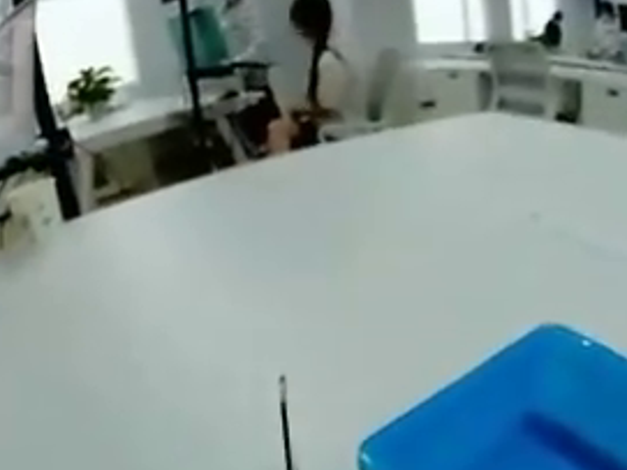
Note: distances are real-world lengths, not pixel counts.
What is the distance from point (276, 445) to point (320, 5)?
2.176 meters

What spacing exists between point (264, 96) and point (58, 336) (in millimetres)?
2169

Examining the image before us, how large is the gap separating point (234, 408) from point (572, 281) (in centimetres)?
26.7

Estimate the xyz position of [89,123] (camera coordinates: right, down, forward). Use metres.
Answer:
(-1.222, -0.640, 2.457)

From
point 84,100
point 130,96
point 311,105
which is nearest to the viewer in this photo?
point 311,105

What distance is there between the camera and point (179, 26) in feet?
5.784

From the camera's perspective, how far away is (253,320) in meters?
0.342

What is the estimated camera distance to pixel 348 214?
52.2 centimetres

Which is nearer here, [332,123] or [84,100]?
[332,123]

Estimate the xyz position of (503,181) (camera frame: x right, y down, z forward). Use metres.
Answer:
(0.238, -0.071, 0.583)

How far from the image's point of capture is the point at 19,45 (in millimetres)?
630

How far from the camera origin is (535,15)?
5433 mm

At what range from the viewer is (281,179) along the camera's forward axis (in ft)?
2.270

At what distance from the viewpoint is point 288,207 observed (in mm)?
571

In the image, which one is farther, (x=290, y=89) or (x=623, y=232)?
(x=290, y=89)

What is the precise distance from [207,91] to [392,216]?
2.024m

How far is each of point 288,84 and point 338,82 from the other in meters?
0.420

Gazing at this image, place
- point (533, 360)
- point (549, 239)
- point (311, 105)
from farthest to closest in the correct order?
1. point (311, 105)
2. point (549, 239)
3. point (533, 360)

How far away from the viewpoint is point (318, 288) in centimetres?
37.5

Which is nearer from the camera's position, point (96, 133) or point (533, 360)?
point (533, 360)

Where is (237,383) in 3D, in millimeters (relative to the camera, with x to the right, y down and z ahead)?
(-45, 87, 277)

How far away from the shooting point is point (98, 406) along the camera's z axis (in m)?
0.264

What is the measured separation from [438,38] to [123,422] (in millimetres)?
5646
